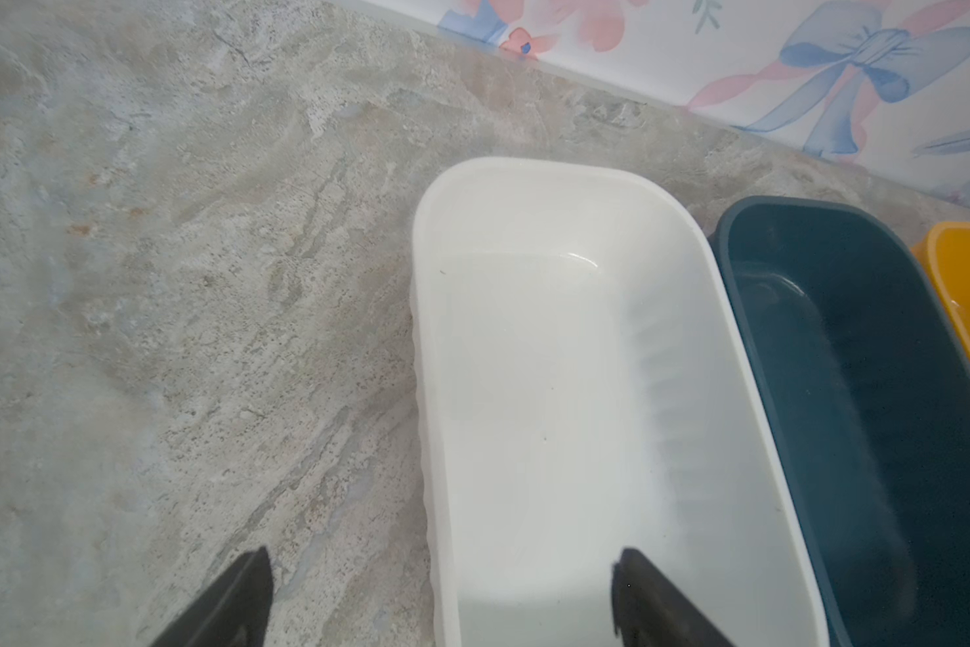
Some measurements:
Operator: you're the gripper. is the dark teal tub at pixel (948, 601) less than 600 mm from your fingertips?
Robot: yes
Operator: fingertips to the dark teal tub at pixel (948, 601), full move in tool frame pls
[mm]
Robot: 274 to the right, then 145 down, then 84 forward
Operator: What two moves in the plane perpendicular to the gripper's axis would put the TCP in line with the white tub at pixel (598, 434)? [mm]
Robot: 90 to the right, then 78 down
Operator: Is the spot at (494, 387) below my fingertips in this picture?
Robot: no
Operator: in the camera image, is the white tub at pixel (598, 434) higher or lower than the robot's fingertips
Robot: higher
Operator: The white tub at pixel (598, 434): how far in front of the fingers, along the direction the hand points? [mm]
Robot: 133
